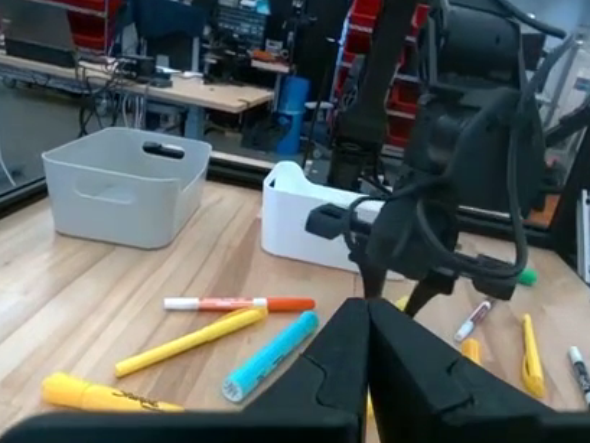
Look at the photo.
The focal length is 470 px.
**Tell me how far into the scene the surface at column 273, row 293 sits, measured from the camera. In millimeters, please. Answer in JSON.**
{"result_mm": 468}

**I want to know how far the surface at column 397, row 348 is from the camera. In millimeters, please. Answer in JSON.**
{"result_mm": 77}

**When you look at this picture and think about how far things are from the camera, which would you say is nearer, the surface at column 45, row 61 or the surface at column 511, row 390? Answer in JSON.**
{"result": "surface at column 511, row 390"}

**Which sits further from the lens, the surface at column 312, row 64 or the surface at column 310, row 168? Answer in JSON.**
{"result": "surface at column 312, row 64"}

